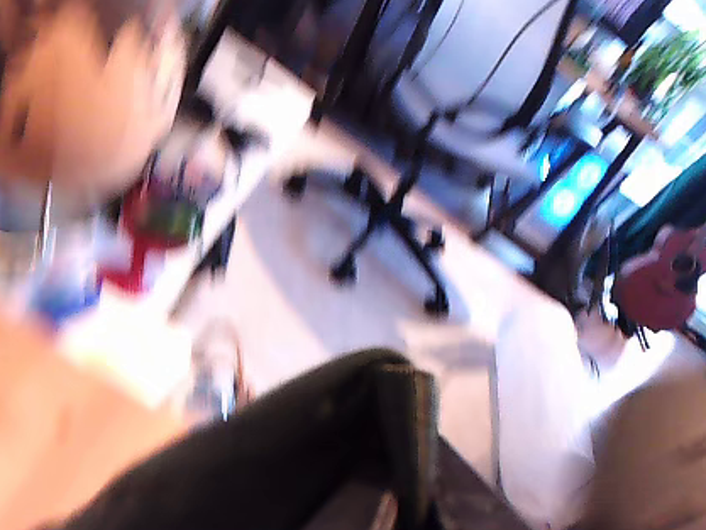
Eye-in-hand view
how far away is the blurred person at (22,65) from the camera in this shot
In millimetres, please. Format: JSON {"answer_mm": 743}
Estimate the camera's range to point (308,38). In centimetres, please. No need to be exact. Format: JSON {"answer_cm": 340}
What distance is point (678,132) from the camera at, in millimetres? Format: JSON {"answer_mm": 4374}
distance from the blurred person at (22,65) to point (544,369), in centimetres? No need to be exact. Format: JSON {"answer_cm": 210}
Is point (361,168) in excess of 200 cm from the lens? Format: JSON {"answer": true}
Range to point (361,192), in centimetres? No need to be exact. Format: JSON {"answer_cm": 305}
